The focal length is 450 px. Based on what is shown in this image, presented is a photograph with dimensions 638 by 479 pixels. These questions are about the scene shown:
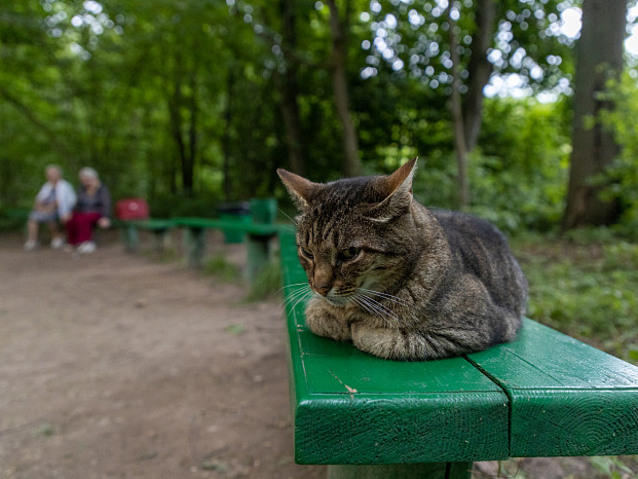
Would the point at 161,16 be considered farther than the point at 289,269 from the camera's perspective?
Yes

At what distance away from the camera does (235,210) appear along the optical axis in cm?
964

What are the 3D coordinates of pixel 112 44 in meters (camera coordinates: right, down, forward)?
(-5.19, -4.90, 11.45)

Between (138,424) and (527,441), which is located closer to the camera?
(527,441)

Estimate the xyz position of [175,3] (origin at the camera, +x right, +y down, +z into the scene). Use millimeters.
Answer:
(-2582, -4239, 8152)

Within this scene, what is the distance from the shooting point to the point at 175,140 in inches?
629

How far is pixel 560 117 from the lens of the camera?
1277 cm

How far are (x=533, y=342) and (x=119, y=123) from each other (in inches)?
588

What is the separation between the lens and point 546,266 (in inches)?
220

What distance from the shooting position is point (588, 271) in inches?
204

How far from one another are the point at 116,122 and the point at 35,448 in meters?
13.3

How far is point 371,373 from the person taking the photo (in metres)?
1.32

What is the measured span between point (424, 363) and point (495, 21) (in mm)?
11804

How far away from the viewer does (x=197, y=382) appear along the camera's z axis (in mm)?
3355

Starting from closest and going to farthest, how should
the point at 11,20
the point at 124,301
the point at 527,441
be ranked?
the point at 527,441, the point at 124,301, the point at 11,20

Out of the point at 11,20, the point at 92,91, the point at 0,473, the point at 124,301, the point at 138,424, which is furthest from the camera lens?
the point at 92,91

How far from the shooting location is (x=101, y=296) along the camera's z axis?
618 cm

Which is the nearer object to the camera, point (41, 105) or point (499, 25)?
point (499, 25)

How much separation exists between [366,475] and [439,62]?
11482 mm

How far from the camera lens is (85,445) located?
2596mm

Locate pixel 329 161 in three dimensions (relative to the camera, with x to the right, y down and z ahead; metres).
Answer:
(0.30, -2.20, 12.76)

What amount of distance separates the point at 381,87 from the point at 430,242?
36.3 ft

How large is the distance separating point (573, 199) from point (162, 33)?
10.5 meters
